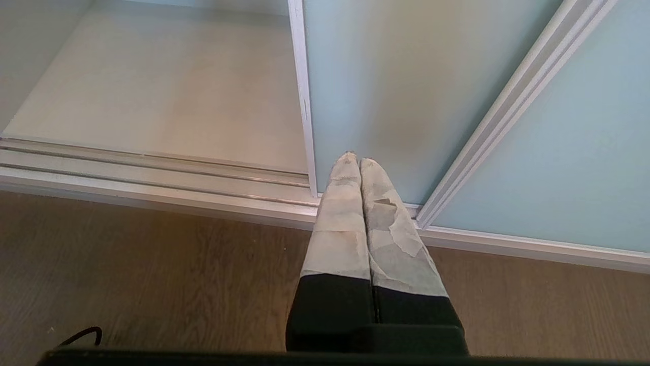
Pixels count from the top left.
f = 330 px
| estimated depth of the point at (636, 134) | 0.341 m |
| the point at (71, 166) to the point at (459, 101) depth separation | 0.336 m |
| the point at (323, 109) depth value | 0.427 m |
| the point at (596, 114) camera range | 0.322 m |
